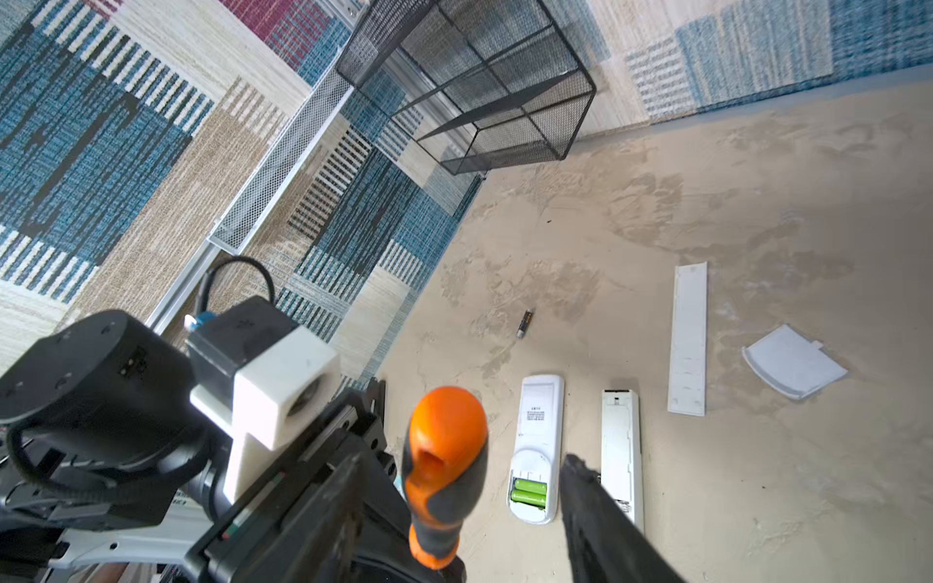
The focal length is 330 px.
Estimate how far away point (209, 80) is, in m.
0.583
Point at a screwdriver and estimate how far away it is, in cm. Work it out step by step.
Pixel: (448, 432)
Opposite edges: (401, 473), (483, 481)
Apparent span = √((483 - 401)² + (481 - 473)²) = 82 px
Real span ≈ 2.2 cm
Depth = focal length × real span / apparent span = 330 × 2.2 / 82 = 8.9 cm
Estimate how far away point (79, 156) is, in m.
0.516
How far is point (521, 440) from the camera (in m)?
0.390
